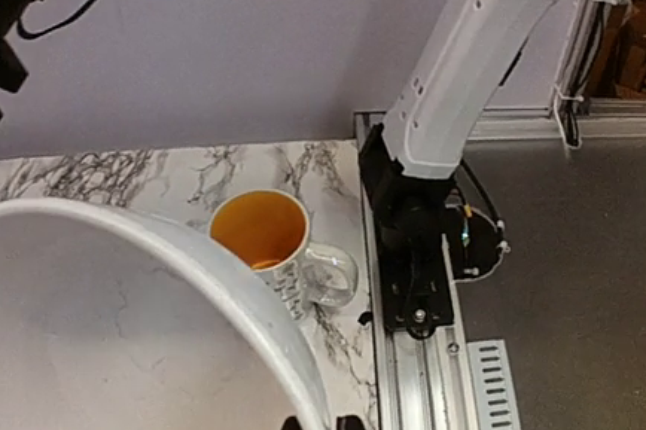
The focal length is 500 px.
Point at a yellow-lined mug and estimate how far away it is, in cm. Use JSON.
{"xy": [261, 225], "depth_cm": 45.6}
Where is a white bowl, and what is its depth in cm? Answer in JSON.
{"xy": [116, 374], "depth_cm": 13.7}
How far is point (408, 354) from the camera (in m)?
0.453
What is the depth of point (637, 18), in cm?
138.5
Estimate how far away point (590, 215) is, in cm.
54.7
